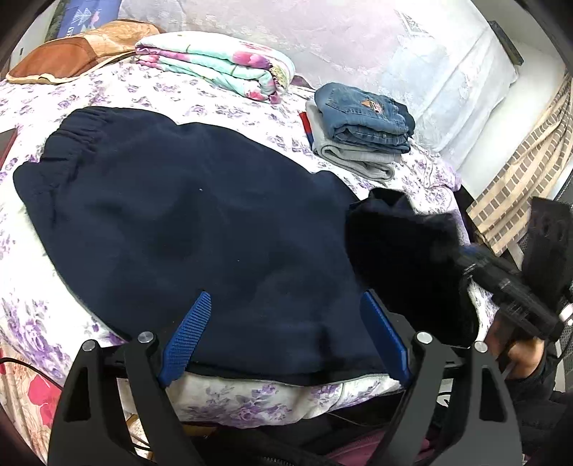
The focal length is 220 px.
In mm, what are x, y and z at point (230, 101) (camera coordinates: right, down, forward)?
(-107, -261, 364)

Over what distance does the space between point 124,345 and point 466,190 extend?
4.579 feet

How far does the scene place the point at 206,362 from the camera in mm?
99

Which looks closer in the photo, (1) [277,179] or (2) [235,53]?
(1) [277,179]

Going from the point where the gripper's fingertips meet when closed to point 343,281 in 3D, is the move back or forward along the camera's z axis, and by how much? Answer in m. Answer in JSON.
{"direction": "forward", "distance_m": 0.053}

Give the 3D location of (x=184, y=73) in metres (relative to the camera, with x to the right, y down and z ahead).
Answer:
(-0.242, -0.393, 0.385)

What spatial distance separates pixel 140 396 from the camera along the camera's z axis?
3.9cm

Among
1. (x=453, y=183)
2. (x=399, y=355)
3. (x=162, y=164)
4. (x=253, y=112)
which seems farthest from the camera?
(x=453, y=183)

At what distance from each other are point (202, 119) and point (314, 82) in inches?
27.68

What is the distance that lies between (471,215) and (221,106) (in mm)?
1075

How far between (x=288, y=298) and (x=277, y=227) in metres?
0.054

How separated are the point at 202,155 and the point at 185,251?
0.072m

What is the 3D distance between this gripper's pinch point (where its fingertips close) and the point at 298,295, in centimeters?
2.7

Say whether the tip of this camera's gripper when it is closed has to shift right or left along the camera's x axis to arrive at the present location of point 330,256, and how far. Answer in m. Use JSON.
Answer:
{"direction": "right", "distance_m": 0.039}

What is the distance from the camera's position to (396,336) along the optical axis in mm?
72

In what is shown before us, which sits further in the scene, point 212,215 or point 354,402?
point 354,402

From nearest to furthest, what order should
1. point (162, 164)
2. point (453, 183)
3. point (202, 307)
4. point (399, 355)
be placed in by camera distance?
point (399, 355)
point (202, 307)
point (162, 164)
point (453, 183)

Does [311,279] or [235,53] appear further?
[235,53]

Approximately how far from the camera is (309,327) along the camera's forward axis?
0.469 feet

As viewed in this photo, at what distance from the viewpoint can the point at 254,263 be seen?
0.480ft

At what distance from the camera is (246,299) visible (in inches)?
5.22

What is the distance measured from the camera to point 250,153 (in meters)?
0.178

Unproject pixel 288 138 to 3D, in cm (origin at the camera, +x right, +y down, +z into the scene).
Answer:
(0.5, -17.6, 37.2)

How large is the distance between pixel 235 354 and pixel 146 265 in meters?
0.069

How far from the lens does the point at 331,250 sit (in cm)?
19.5

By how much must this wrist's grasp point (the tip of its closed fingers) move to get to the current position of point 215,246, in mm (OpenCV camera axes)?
(-43, -28, 3)

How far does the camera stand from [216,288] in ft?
0.406
